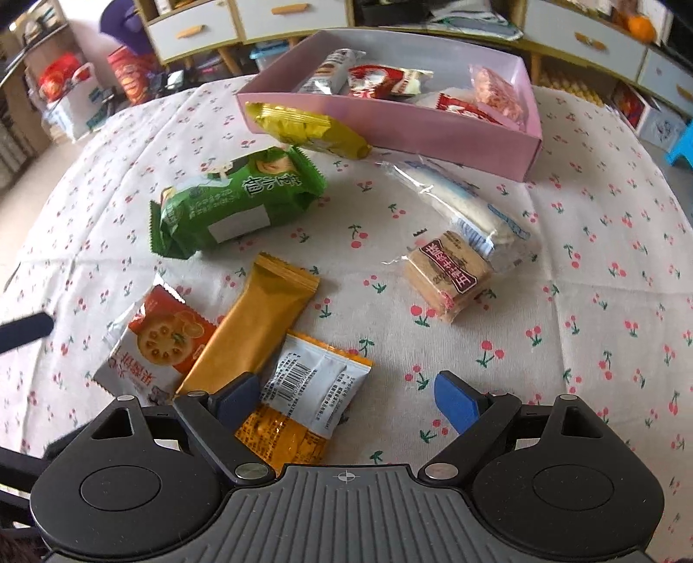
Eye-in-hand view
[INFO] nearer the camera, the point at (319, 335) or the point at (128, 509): the point at (128, 509)
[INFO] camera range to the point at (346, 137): 20.1 cm
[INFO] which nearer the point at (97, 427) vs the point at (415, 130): the point at (97, 427)
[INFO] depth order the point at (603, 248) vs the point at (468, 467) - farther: the point at (603, 248)
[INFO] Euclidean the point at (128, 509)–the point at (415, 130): 25.6 cm
